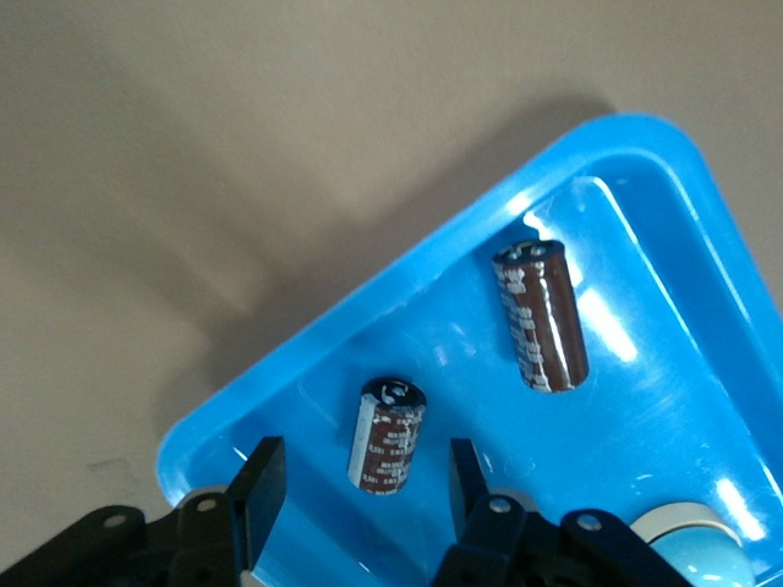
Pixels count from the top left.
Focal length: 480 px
width of the short capacitor near (x=389, y=435):
28 millimeters
grip width for the longer capacitor near (x=541, y=316):
28 millimeters
the longer capacitor near (x=541, y=316) tip-to-tip length:
65 millimeters
the short capacitor near (x=389, y=435) overall length:
54 millimeters
est. distance the short capacitor near (x=389, y=435) to the longer capacitor near (x=541, y=316):
83 millimeters
